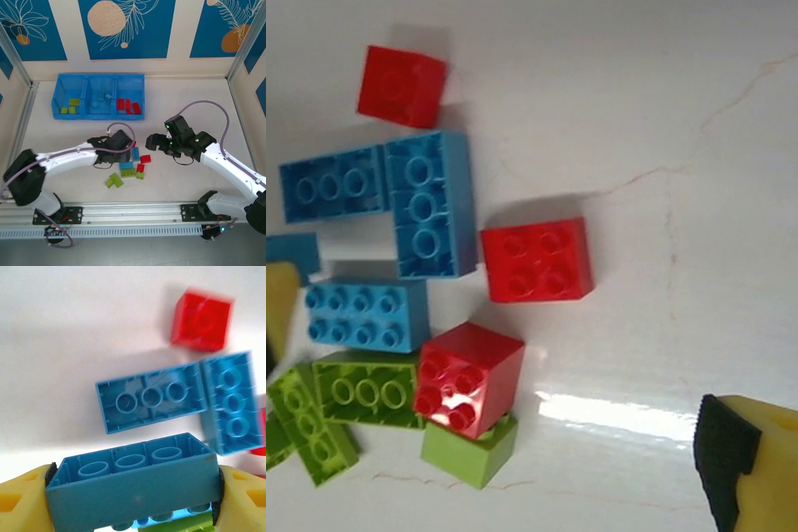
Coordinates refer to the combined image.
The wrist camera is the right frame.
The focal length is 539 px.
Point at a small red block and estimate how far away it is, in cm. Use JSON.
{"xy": [467, 376], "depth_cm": 21.0}
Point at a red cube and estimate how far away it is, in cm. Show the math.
Pixel: (402, 85)
Edge pixels: (362, 79), (441, 95)
Apparent size = √((441 − 362)² + (95 − 79)²) = 81 px
True size ≈ 3.7 cm
Distance = focal length × true size / apparent size = 539 × 3.7 / 81 = 24.6 cm
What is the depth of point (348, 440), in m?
0.293
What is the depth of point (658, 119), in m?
0.206
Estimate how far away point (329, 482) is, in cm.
31.2
